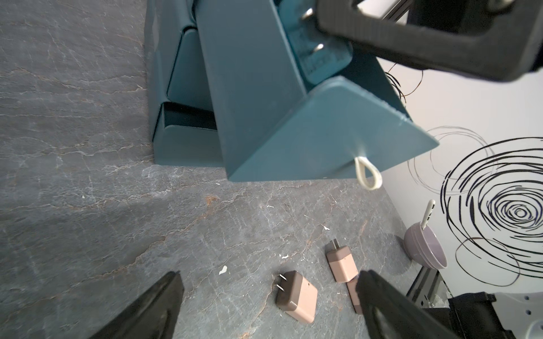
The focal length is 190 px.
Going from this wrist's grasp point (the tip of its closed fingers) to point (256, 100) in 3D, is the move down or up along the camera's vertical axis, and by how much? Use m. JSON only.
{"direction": "up", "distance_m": 0.078}

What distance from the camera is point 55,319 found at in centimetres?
13.7

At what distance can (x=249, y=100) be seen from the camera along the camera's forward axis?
0.08m

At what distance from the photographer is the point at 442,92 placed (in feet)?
1.94

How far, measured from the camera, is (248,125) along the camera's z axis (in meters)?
0.08

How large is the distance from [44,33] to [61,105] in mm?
99

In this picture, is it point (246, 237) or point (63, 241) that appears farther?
point (246, 237)

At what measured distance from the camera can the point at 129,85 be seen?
255 millimetres

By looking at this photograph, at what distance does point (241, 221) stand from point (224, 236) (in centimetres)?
3.2

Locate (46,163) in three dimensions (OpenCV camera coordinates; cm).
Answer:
(-20.2, -0.7, 17.2)

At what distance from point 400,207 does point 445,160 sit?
0.636ft

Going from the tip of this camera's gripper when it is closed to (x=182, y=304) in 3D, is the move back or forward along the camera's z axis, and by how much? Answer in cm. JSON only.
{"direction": "forward", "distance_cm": 8.9}

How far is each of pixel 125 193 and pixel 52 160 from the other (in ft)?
0.21

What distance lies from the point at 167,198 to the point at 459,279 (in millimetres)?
821

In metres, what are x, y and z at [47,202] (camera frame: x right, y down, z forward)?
(-0.189, 0.024, 0.161)

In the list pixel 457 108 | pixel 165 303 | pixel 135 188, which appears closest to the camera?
pixel 165 303

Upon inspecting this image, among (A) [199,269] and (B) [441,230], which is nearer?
(A) [199,269]

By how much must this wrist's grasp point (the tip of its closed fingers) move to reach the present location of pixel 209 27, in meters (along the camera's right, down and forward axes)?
(-0.036, -0.131, 0.018)

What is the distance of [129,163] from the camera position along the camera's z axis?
0.21 meters

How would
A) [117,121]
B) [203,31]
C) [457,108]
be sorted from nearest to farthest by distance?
[203,31] → [117,121] → [457,108]

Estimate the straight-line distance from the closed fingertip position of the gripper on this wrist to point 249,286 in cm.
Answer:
15.9

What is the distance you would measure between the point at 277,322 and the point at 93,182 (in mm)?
249

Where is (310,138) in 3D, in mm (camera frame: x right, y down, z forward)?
(17, -13, 79)

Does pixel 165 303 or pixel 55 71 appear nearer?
pixel 165 303

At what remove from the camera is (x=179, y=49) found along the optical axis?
148mm

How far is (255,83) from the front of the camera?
0.08 meters

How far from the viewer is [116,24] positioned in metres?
0.29
